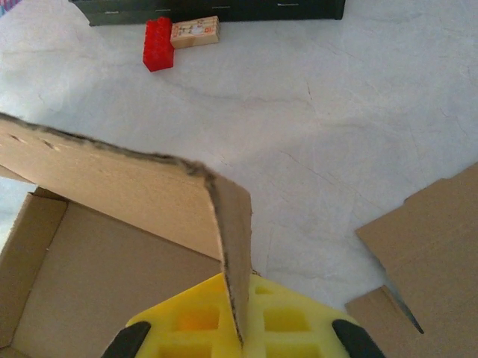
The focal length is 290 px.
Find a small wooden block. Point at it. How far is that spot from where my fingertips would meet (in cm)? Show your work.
Where the fingertips would meet: pixel (240, 290), depth ≈ 9.3 cm
Small wooden block: pixel (202, 31), depth ≈ 34.9 cm
Ahead = object depth − fingertip depth = 34.9 − 9.3 = 25.6 cm
Right of the fingertips ≈ -4.2 cm
Down from the fingertips ≈ -21.3 cm
Total distance = √(ahead² + right² + down²) = √(25.6² + (-4.2)² + (-21.3)²) = 33.6 cm
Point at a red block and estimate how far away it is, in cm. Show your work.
Pixel: (158, 54)
Edge pixels: (158, 19), (158, 69)
Size in pixels = 69 − 19 = 50 px
Actual size ≈ 6.5 cm
Depth = focal length × actual size / size in pixels = 290 × 6.5 / 50 = 37.7 cm
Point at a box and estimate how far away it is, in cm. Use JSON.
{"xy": [120, 229], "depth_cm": 27.1}
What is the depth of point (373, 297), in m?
0.222
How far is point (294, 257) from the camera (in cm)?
24.8
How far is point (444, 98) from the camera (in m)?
0.263
